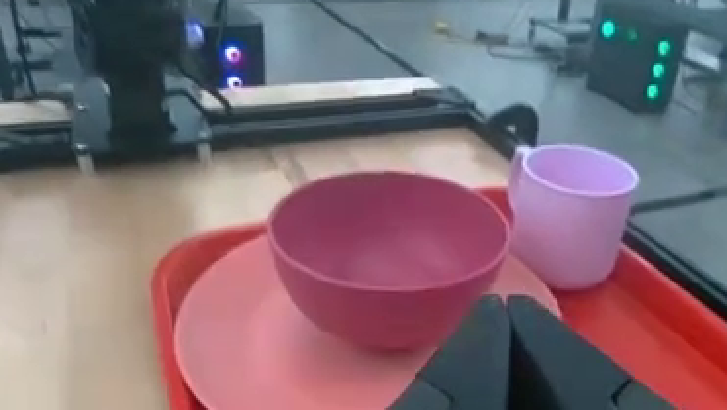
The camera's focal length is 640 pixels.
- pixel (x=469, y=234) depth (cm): 42.8
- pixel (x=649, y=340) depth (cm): 42.0
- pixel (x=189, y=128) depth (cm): 67.8
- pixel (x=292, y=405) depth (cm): 36.5
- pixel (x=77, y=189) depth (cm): 61.0
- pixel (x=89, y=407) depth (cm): 37.8
